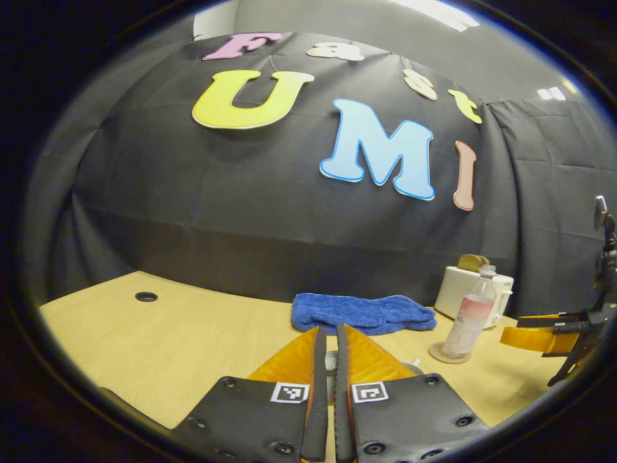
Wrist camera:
What's the depth of the surface at <327, 322> in this frame?
Roughly 37.9 cm
the camera and the surface at <305, 389> less than 4 cm apart? Write 1 for yes and 0 for no.
0
Report the depth value at the bottle at <473, 315>.
Roughly 23.1 cm
What's the camera depth reading for the surface at <231, 271>?
Roughly 50.5 cm
